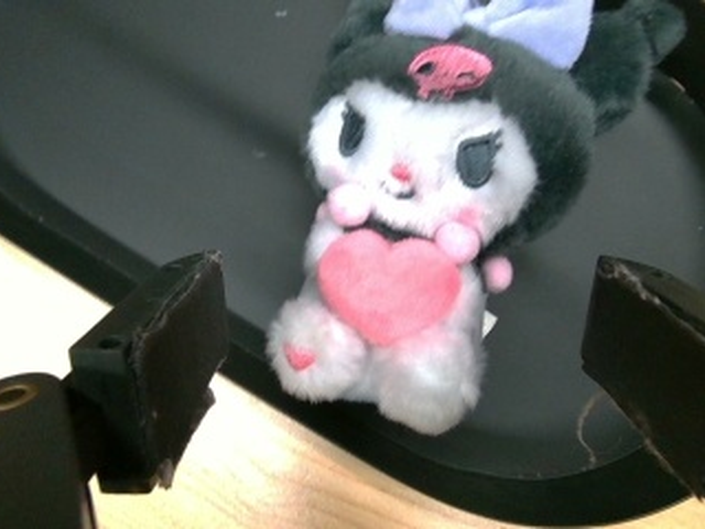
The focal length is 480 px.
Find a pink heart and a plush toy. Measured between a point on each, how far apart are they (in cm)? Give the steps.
Pink heart: pixel (391, 281), depth ≈ 10.6 cm
Plush toy: pixel (474, 89), depth ≈ 10.8 cm
Offset across the image ≈ 4.7 cm
Depth offset = 10.8 − 10.6 = 0.2 cm
Total distance = √(offset across the image² + depth offset²) = √(4.7² + 0.2²) = 4.7 cm
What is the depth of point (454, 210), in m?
0.111
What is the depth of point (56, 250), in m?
0.143
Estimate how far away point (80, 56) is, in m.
0.162
